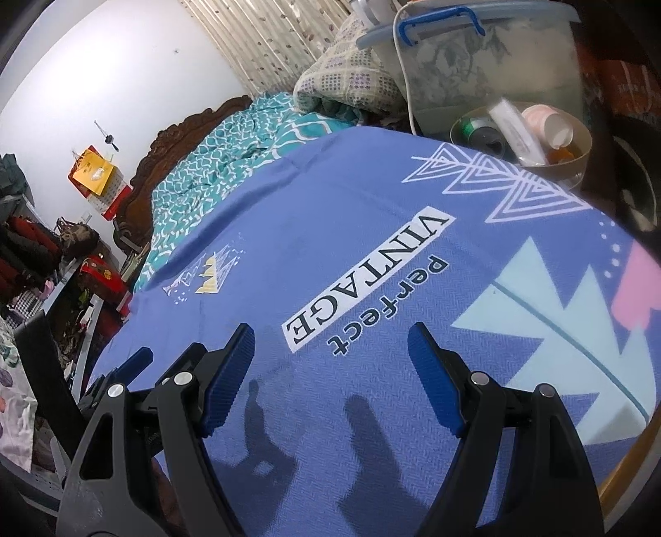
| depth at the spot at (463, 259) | 0.17 meters |
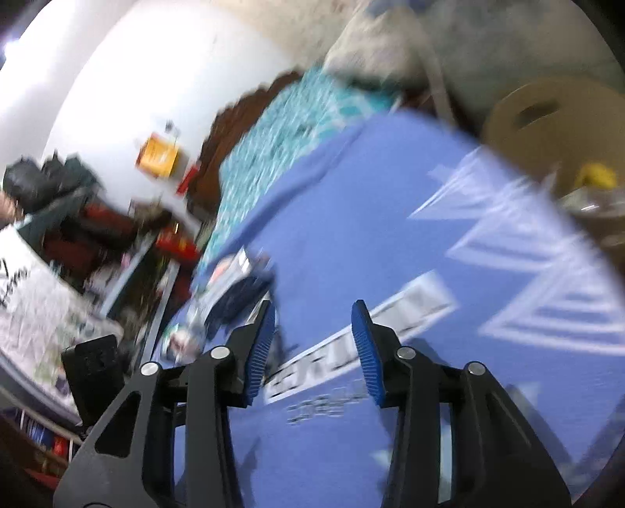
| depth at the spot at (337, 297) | 0.21 meters |
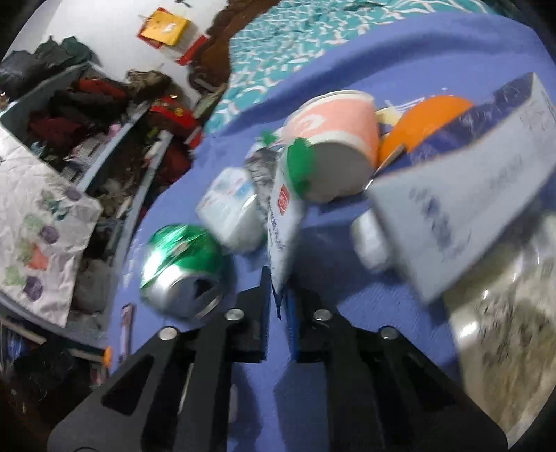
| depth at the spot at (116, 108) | 1.10 meters |
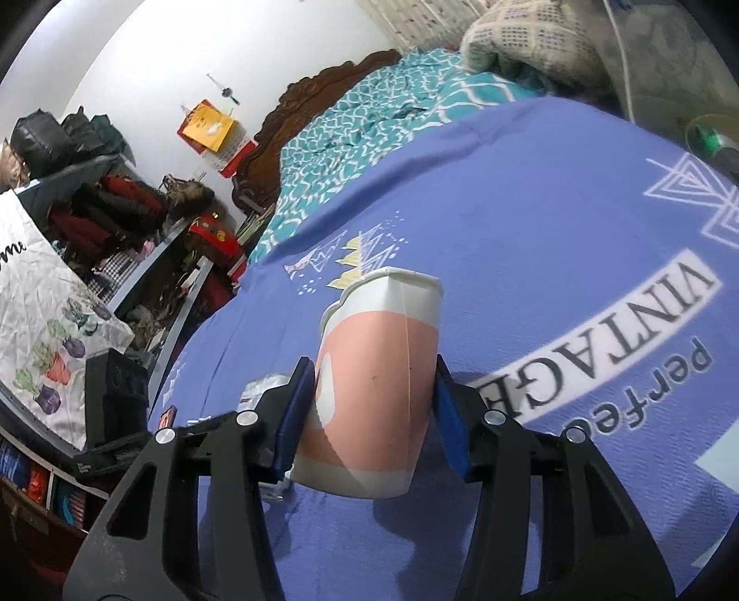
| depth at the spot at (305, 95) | 1.71 meters |
